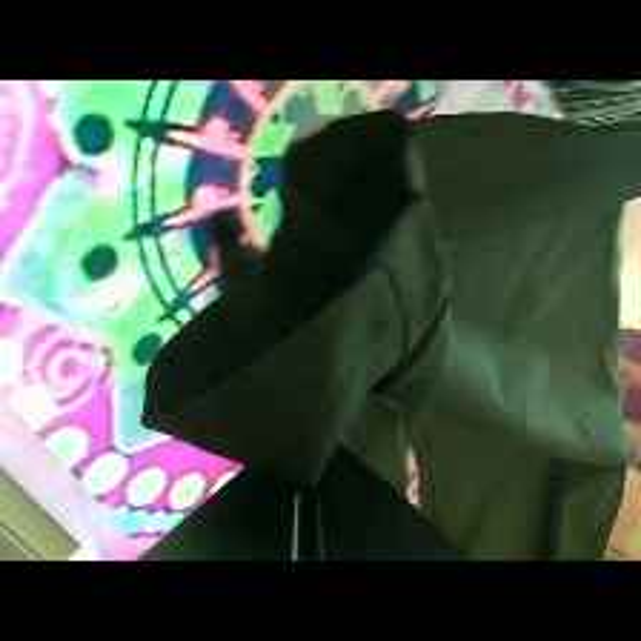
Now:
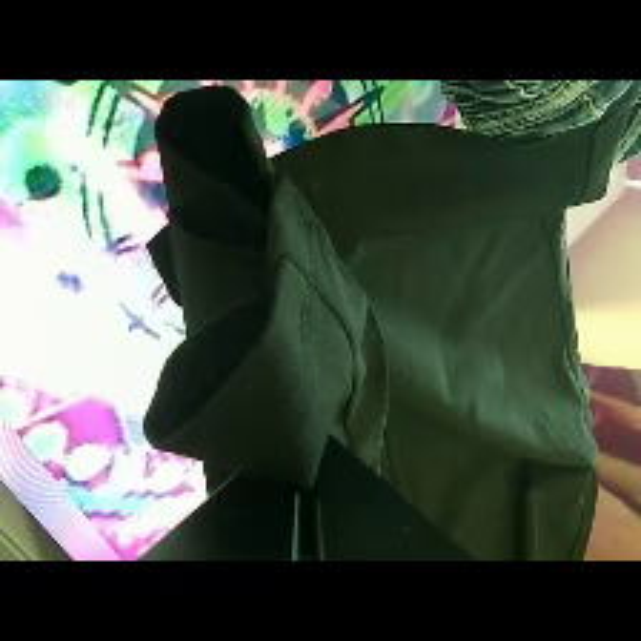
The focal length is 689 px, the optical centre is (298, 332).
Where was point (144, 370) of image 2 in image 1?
hidden
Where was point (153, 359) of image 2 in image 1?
hidden
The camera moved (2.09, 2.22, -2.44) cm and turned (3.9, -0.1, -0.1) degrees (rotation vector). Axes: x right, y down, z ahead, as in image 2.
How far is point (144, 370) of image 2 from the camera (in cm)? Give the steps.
In image 1: hidden, so can't triangulate
Depth by eye: about 25.5 cm
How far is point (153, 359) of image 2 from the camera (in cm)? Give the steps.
In image 1: hidden, so can't triangulate
Depth by eye: about 25.6 cm
